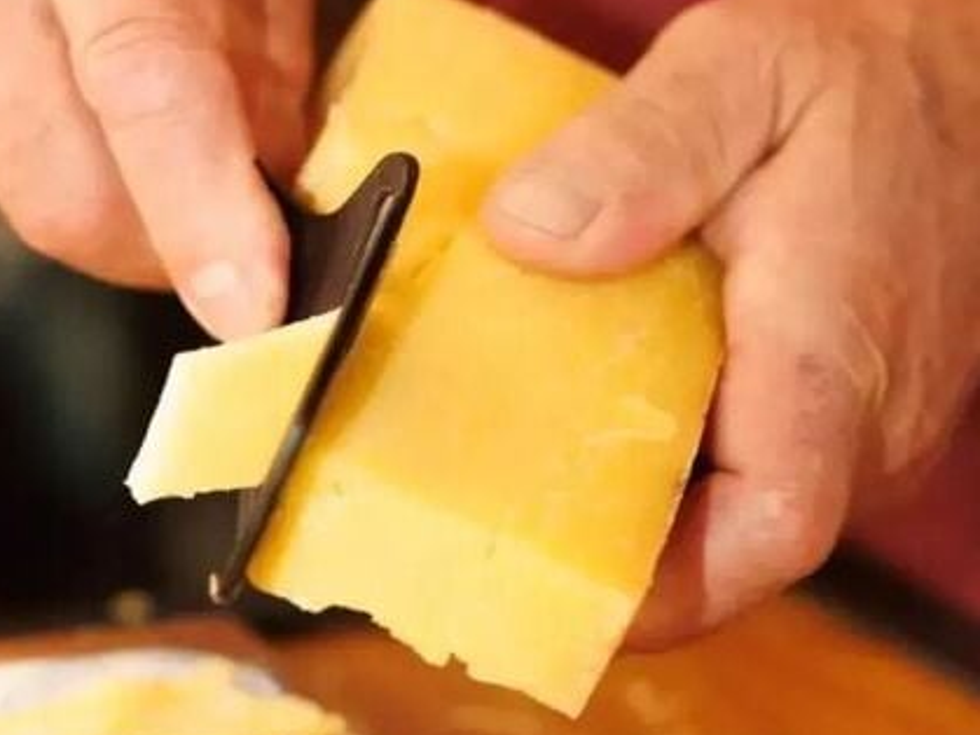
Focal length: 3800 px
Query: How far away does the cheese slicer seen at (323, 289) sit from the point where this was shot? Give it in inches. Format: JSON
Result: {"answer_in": 27.4}
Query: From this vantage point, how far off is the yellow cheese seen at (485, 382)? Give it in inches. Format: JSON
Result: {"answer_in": 27.4}
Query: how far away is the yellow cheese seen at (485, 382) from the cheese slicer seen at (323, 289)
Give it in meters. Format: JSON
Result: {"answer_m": 0.034}
